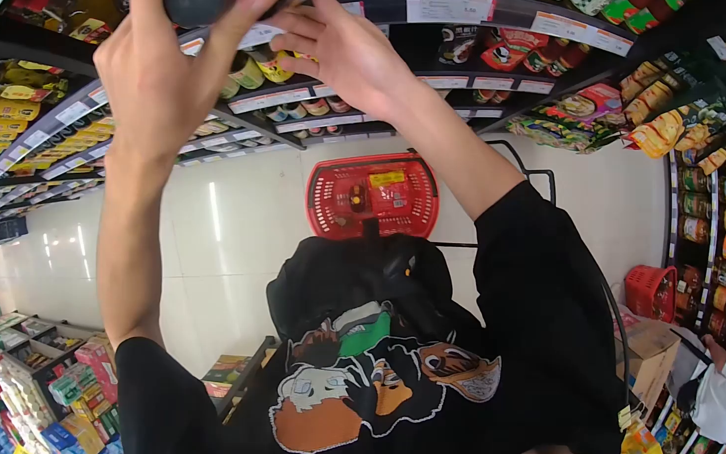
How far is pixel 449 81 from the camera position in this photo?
23.04 inches

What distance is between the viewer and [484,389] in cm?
24.2

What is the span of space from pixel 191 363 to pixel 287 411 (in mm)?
1511

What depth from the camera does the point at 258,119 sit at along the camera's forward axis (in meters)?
0.824

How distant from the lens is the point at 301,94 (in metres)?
0.607

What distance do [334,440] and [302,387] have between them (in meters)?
0.078

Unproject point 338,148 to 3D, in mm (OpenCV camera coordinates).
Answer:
(-105, -349, 1314)

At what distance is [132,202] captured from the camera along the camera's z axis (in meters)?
0.173

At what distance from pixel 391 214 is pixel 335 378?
3.458 feet

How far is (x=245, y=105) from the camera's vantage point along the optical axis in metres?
0.603

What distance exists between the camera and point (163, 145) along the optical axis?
15.6 cm

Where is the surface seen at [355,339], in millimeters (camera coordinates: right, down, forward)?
(-6, 130, 336)

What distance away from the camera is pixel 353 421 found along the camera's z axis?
0.693ft

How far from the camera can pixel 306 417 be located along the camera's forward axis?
0.219 meters

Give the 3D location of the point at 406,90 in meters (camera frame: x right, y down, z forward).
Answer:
(0.042, -0.122, 0.254)
